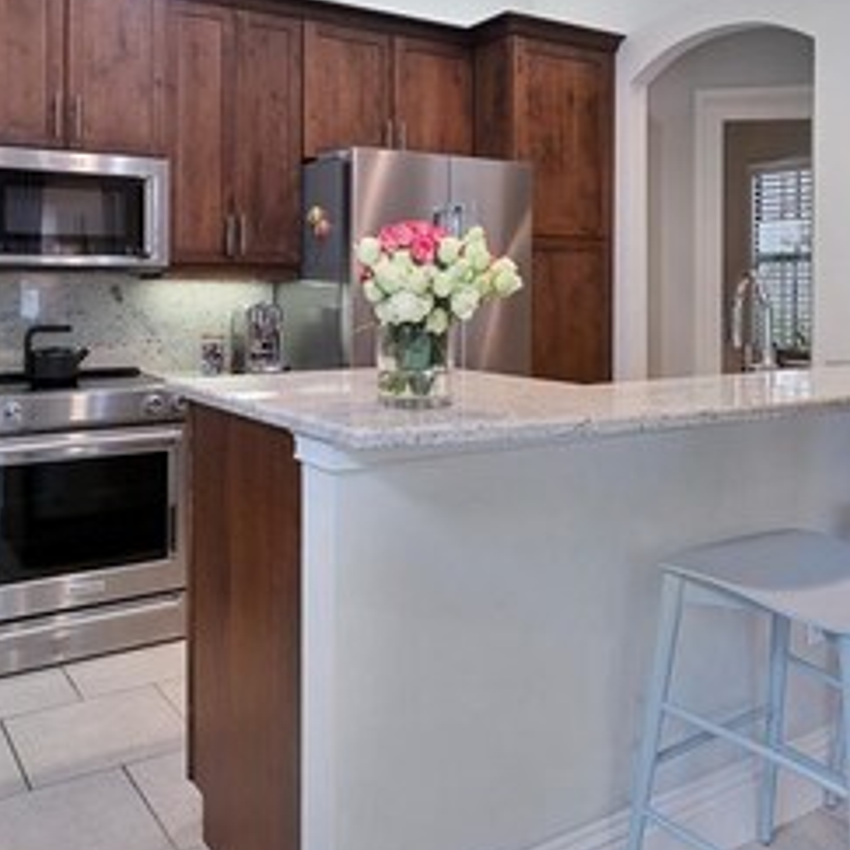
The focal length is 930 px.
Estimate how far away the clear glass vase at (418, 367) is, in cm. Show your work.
Opposite edges: (413, 325), (413, 410)
Actual size ≈ 16.5 cm
Size in pixels = 410 − 325 = 85 px
Depth = focal length × actual size / size in pixels = 930 × 16.5 / 85 = 180.5 cm
